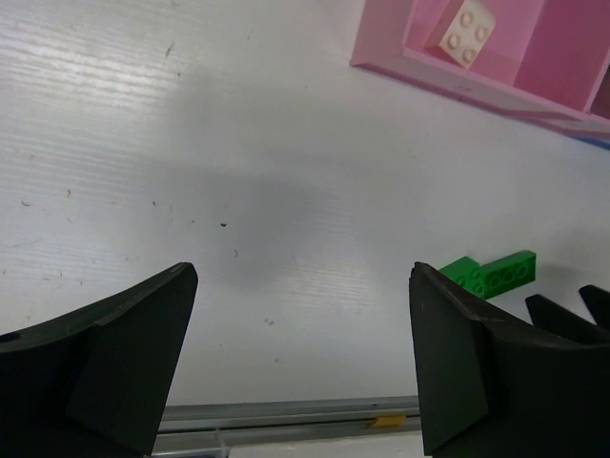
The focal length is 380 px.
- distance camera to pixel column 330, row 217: 11.7 inches.
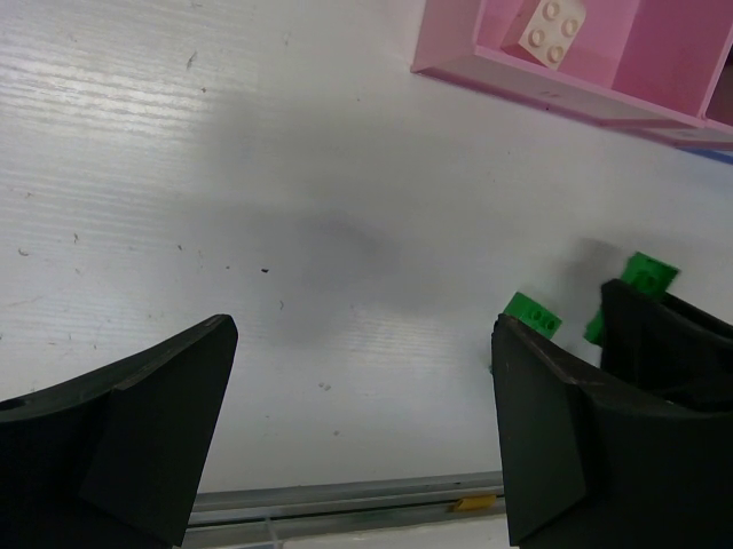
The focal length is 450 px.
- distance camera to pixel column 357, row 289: 11.6 inches.
